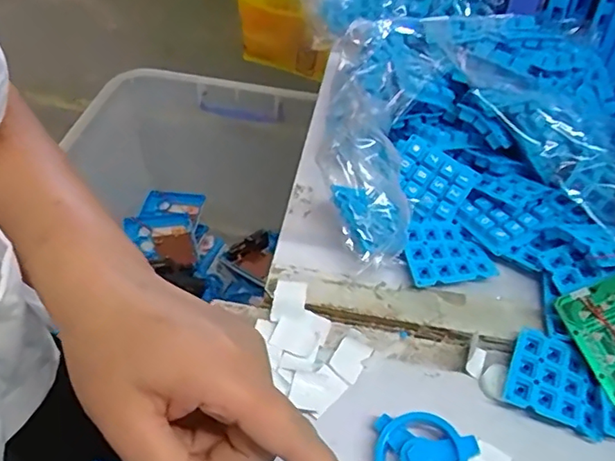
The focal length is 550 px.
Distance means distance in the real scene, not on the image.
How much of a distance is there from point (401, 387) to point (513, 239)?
0.132 meters

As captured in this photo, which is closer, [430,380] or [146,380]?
[146,380]

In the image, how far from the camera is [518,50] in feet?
1.401

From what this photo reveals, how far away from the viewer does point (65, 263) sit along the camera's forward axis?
252 millimetres

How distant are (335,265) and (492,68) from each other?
189mm

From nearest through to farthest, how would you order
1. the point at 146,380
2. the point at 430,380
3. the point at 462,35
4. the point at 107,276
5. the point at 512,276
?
the point at 146,380 < the point at 107,276 < the point at 430,380 < the point at 512,276 < the point at 462,35

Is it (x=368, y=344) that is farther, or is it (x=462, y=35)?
(x=462, y=35)

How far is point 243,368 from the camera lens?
0.720ft

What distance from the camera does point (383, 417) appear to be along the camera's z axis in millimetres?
312

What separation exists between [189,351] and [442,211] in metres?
0.238

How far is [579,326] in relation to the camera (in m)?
0.335

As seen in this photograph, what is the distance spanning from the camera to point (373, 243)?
35.7 centimetres

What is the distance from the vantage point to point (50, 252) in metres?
0.255

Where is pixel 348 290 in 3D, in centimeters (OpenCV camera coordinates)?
(2.7, 4.1, 36.8)

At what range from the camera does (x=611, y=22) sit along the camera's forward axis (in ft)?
1.560

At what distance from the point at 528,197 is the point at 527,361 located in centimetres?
11.7

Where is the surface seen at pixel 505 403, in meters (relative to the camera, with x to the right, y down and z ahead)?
(0.119, 0.104, 0.328)

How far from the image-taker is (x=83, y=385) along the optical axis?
223 mm

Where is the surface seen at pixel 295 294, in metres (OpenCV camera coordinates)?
(-0.008, 0.042, 0.363)

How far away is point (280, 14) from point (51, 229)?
4.834ft

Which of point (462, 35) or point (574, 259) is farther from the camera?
point (462, 35)

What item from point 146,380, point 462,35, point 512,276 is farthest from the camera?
point 462,35

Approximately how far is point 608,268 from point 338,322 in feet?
0.587
